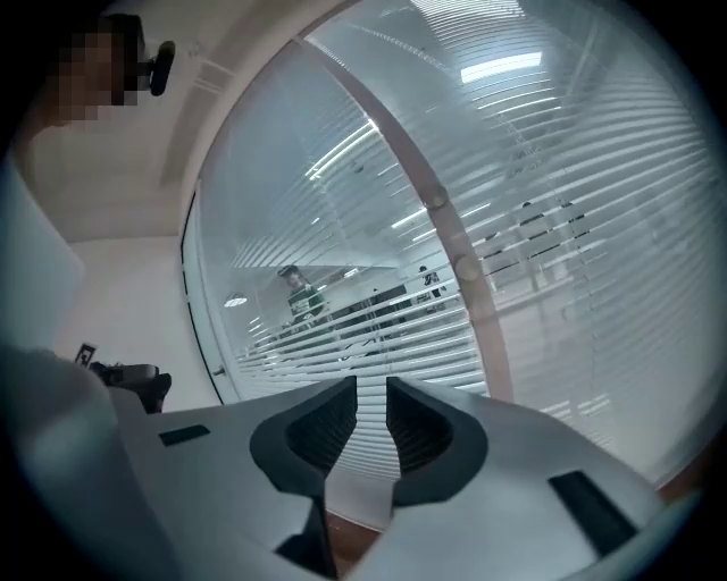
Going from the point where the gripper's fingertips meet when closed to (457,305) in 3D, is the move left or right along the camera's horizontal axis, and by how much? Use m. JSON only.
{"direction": "right", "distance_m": 0.130}

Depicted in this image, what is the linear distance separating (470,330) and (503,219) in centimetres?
15.2

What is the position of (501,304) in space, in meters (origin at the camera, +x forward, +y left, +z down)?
(0.186, -0.173, 0.018)

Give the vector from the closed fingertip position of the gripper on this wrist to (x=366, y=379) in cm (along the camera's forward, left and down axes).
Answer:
(20.3, -0.7, 11.8)

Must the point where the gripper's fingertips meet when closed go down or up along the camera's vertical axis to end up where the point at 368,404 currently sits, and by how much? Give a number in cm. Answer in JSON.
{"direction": "down", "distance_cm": 18.1}

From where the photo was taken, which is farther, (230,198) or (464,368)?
(230,198)

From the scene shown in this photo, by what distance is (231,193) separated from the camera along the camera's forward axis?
0.504 metres

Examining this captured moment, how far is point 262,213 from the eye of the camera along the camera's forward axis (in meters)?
0.405

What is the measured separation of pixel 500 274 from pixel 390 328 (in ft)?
0.583

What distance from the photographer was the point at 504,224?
17.1 centimetres

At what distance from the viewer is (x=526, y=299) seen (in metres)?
0.170

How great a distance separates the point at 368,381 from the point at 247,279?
0.474 metres

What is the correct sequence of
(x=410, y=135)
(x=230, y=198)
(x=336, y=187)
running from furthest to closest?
(x=230, y=198) → (x=336, y=187) → (x=410, y=135)

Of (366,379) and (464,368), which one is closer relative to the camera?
(464,368)

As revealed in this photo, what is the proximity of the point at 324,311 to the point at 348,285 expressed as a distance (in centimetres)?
8.2

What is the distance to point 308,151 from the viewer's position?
1.001 feet

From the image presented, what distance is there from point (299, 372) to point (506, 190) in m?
0.552

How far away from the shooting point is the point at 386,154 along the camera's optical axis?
0.739ft

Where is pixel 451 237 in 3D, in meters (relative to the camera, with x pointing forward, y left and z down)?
(0.203, -0.110, -0.069)

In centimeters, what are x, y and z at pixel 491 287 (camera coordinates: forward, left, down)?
(19.1, -15.9, -0.4)

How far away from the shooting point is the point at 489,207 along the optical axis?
0.177 metres

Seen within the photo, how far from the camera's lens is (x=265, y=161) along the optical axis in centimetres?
38.5

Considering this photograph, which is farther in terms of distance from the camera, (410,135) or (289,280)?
(289,280)

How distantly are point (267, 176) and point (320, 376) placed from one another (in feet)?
1.780

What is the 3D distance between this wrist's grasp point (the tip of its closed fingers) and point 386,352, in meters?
0.188

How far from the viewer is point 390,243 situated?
0.252 metres

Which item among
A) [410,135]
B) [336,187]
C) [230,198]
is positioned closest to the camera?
[410,135]
